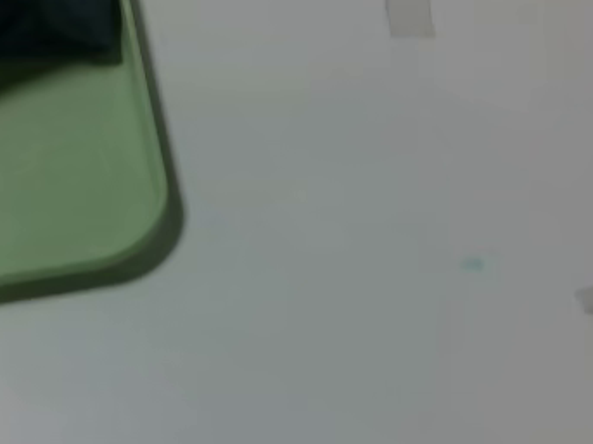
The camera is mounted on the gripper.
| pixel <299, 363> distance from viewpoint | 0.320 m. |
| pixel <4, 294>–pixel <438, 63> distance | 0.180 m. |
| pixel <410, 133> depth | 0.377 m. |
